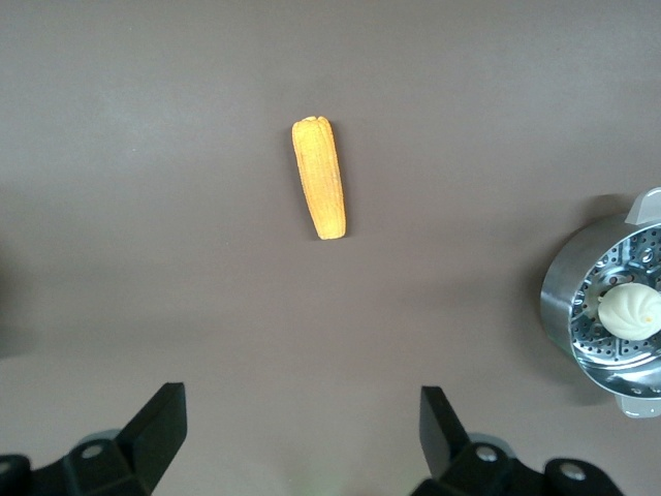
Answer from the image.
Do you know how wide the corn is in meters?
~0.048 metres

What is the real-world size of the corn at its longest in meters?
~0.151 metres

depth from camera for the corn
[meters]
~0.482 metres

